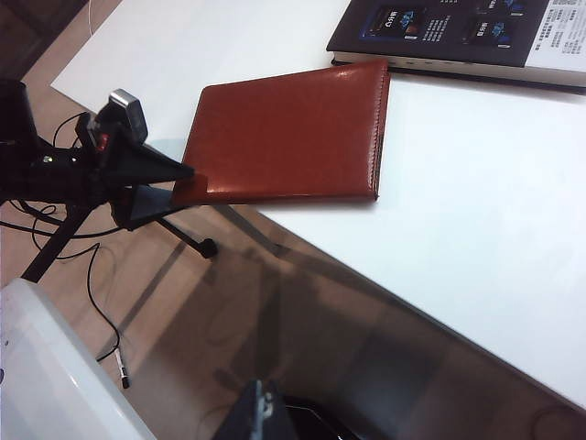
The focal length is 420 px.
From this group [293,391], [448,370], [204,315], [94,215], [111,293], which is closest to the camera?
[448,370]

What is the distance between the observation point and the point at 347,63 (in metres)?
0.447

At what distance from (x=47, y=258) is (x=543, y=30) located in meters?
1.243

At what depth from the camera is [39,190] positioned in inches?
16.29

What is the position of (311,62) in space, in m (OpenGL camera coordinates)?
(0.015, 0.178, -0.476)

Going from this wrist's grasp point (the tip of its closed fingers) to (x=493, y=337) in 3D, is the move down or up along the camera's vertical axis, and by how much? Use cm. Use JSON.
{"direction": "down", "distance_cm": 4.6}

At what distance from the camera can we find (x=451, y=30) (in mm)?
387

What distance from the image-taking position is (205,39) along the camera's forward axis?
57.3 centimetres

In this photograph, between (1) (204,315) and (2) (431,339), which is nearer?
(2) (431,339)

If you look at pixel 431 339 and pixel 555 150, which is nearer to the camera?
pixel 555 150

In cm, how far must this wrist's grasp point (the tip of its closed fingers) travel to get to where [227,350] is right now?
116.1

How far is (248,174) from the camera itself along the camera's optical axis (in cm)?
41.3

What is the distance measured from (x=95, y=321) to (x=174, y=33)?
1140 millimetres

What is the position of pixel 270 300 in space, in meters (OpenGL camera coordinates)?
(-0.080, -0.235, -1.201)

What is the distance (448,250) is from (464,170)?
0.237 feet

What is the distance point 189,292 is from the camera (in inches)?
51.94

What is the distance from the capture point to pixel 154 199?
460 millimetres

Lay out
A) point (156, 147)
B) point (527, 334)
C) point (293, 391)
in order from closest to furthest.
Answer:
1. point (527, 334)
2. point (156, 147)
3. point (293, 391)

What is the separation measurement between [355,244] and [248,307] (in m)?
0.908

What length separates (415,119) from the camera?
392 millimetres

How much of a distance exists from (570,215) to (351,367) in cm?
82.9

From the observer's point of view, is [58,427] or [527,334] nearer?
[527,334]

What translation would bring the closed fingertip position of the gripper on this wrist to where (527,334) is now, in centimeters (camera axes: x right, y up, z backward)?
(16.6, -4.2, -19.1)

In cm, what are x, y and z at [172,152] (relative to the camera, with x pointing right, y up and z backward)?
(-15.3, 8.0, -50.6)

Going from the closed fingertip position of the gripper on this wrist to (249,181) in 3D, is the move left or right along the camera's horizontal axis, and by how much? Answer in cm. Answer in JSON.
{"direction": "left", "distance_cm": 3.9}

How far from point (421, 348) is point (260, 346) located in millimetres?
432

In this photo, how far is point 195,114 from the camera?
19.12 inches
